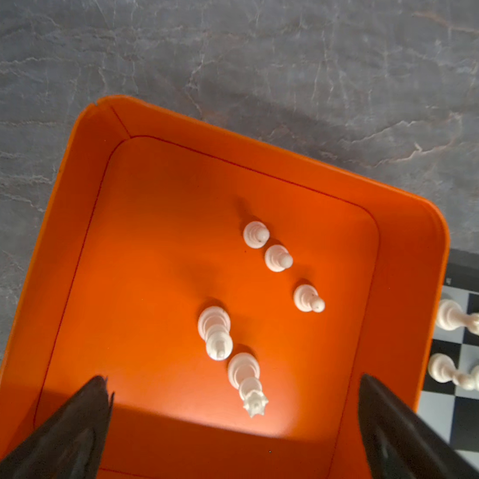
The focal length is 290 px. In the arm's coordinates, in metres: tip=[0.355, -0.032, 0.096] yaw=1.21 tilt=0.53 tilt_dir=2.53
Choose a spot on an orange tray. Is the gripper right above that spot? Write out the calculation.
Orange tray: at (163, 184)
Going straight down, the gripper lands at: (217, 341)
Gap right in the image ≈ -0.029 m
Gap up in the image ≈ 0.078 m
Image right, in the arm's axes = (cos(yaw), sin(yaw)) = (cos(1.21), sin(1.21)) = (0.353, 0.936)
Image up, in the arm's axes = (-sin(yaw), cos(yaw)) = (-0.936, 0.353)
Move = gap right × image right + gap up × image up = -0.029 × (0.353, 0.936) + 0.078 × (-0.936, 0.353) = (-0.083, 0.000) m
Goal = tip + move = (0.355, -0.032) + (-0.083, 0.000) = (0.272, -0.032) m
Distance to move = √((-0.083)² + 0.000²) = 0.083 m
Lined up (within 0.02 m)? 0.083 ≥ 0.02, so no
